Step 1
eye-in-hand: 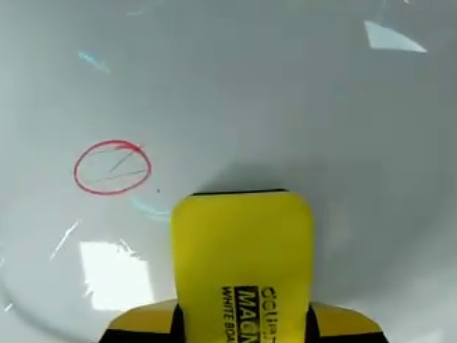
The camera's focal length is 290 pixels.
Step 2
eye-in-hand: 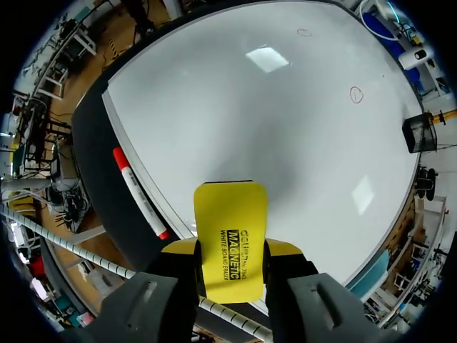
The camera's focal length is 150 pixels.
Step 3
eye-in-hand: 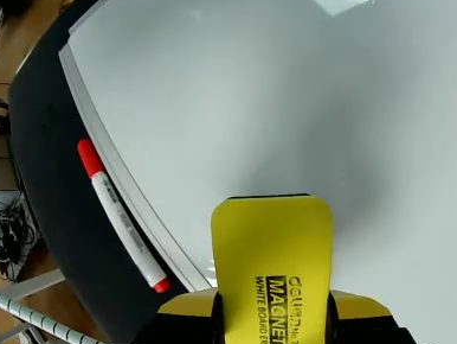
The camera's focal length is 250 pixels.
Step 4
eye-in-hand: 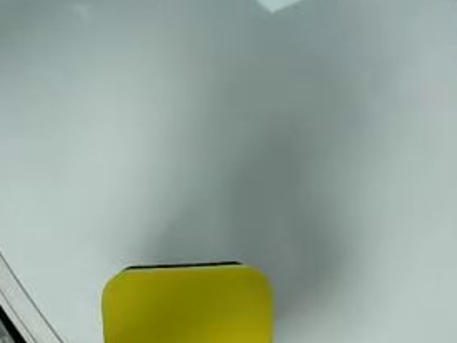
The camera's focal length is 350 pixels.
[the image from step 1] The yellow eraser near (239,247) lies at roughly nine centimetres from the camera.
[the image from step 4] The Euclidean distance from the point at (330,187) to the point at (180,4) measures fourteen centimetres.
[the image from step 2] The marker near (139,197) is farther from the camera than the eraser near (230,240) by eight centimetres.
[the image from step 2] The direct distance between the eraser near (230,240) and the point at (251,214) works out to two centimetres.
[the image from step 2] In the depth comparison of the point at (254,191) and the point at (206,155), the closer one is the point at (254,191).
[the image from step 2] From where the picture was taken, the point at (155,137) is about seventeen centimetres away.
